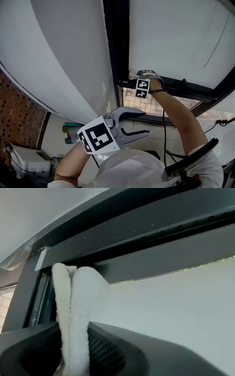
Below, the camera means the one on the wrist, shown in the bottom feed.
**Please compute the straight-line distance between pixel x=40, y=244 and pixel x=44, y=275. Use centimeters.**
7.0 centimeters or so.

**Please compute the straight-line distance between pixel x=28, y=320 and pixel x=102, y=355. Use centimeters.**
9.6 centimeters or so.

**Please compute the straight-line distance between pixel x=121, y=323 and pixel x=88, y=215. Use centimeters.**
14.5 centimeters or so.

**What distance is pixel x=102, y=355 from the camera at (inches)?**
Approximately 3.3 inches.

